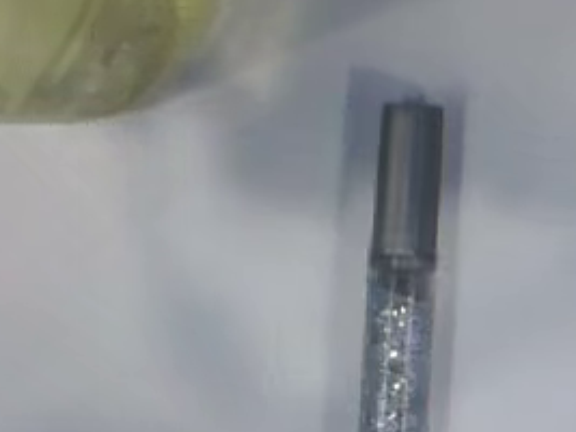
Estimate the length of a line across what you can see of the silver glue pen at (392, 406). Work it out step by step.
Actual size ≈ 1.4 cm
Edge pixels: (362, 405), (428, 409)
Size in the image = √((428 − 362)² + (409 − 405)²) = 66 px
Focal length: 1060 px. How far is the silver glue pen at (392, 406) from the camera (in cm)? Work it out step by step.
Depth = focal length × actual size / size in the image = 1060 × 1.4 / 66 = 22.5 cm
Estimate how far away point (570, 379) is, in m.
0.223
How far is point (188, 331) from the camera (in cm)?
23.0
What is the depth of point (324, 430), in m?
0.231
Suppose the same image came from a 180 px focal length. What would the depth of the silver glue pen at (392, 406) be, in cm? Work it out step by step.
Depth = focal length × actual size / size in the image = 180 × 1.4 / 66 = 3.8 cm
